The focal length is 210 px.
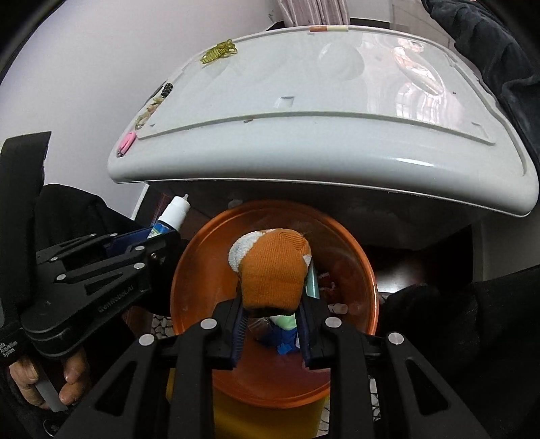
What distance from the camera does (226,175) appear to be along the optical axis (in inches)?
7.25

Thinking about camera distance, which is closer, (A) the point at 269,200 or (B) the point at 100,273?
(B) the point at 100,273

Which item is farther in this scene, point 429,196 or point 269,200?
point 269,200

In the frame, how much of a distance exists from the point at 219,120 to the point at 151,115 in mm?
201

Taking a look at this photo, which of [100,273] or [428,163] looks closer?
[100,273]

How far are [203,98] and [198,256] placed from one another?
8.99 inches

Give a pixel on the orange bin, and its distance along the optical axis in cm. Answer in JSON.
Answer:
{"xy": [189, 270], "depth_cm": 25.5}

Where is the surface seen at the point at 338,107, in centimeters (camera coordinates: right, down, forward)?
(6.4, -12.2, 16.7)

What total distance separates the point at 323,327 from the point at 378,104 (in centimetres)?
20.5

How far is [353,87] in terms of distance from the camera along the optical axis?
0.577ft

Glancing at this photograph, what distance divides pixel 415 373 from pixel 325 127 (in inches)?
7.23

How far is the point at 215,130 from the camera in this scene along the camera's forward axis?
20.1cm

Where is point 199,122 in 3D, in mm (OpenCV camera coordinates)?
(-89, -135, 215)

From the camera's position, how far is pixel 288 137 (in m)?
0.167

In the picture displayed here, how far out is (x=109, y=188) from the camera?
19.20 inches

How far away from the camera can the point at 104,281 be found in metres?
0.078

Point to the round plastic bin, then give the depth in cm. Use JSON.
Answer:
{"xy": [351, 250], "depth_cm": 20.1}

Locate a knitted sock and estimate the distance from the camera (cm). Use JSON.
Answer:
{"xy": [273, 270], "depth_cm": 9.3}

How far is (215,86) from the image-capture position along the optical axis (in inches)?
9.90

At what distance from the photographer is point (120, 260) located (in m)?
0.097
